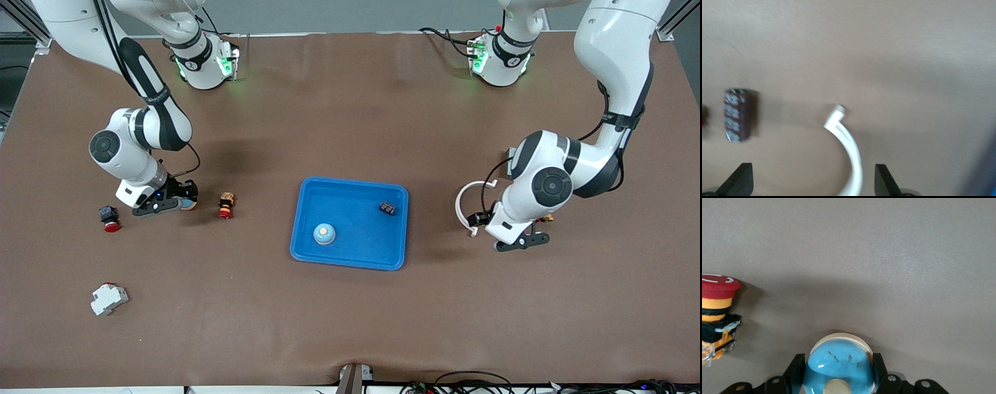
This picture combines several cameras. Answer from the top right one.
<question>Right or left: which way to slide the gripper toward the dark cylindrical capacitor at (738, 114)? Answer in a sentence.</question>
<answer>In this image, the dark cylindrical capacitor at (738, 114) sits on the gripper's left.</answer>
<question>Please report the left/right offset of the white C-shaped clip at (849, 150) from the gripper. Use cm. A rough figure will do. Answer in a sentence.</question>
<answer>The left-right offset of the white C-shaped clip at (849, 150) with respect to the end effector is 4cm right.</answer>
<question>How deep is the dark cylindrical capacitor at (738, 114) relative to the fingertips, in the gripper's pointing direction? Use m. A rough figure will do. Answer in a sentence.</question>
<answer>Ignoring sideways offset, the dark cylindrical capacitor at (738, 114) is ahead of the fingertips along the tool axis by 0.08m.</answer>
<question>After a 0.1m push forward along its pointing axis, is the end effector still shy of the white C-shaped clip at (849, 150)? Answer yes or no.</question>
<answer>No</answer>
